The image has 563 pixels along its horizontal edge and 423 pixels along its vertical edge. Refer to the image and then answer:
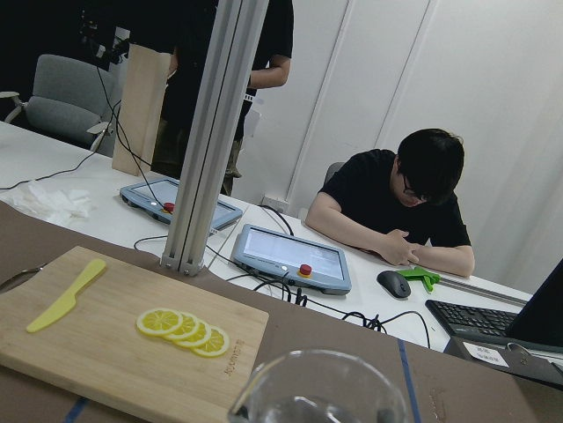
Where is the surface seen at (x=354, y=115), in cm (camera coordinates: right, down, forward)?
(43.7, -56.8, 245.6)

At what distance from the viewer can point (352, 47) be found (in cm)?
232.9

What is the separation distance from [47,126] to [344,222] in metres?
1.870

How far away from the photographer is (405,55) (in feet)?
7.585

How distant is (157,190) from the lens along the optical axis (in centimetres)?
119.5

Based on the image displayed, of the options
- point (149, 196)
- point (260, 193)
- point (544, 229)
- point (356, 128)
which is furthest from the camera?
point (260, 193)

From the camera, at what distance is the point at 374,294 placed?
1.053 meters

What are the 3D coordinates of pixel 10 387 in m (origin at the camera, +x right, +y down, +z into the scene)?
(-0.281, 0.183, 0.418)

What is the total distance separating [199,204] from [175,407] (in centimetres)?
30.8

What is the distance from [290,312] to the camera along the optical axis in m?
0.686

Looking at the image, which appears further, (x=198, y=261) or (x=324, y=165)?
(x=324, y=165)

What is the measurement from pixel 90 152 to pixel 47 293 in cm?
97.6

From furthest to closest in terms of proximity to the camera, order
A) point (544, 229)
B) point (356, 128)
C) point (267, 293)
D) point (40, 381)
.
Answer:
1. point (356, 128)
2. point (544, 229)
3. point (267, 293)
4. point (40, 381)

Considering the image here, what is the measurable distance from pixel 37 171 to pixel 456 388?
115.6 centimetres

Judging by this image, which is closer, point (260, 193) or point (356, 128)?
point (356, 128)

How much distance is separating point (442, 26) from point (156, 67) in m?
1.725

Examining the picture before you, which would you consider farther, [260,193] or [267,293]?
[260,193]

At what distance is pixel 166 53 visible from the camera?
1236 millimetres

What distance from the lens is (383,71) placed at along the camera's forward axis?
2.354 meters

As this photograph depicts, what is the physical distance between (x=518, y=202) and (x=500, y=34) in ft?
3.032

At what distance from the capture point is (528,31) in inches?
86.96

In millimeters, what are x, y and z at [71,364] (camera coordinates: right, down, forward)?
(-232, 169, 446)

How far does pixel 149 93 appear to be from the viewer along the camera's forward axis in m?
1.243
